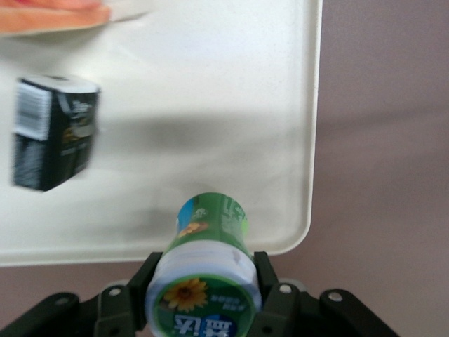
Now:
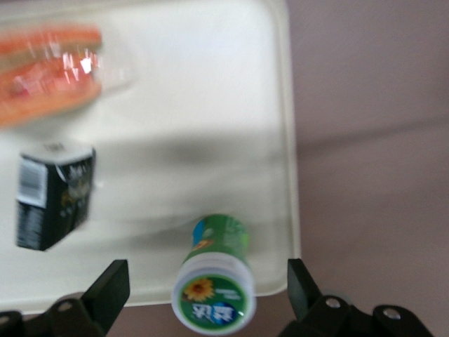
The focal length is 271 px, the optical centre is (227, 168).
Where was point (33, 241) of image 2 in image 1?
[31, 181]
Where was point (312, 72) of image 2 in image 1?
[343, 16]
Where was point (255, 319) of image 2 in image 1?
hidden
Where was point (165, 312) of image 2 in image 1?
hidden
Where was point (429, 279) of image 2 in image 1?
[433, 245]
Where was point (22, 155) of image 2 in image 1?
[22, 79]
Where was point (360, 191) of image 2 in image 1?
[378, 151]
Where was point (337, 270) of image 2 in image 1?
[345, 232]
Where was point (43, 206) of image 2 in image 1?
[45, 139]
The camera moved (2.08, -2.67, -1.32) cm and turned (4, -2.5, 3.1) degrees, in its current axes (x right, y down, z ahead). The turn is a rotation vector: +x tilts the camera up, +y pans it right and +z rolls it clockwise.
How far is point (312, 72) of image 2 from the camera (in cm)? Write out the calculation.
Same point in image 1: (343, 16)
Lens distortion: small
Corrected for the turn = (343, 16) rotated by (-4, 2.5, -3.1) degrees = (345, 31)
Parallax in y = 31 − 72 = -41 px
Pixels from centre = 31 − 168 = -137 px
Depth = (focal length × move down − pixels from centre × move ahead) / parallax = (271 × (-2.67) − (-137) × (-1.32)) / (-41) = (-723.57 − 180.84) / (-41) = -904.41 / (-41) = 22.1 cm
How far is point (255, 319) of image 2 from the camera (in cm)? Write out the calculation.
Same point in image 1: hidden, so can't triangulate
Estimated depth ≈ 28.0 cm
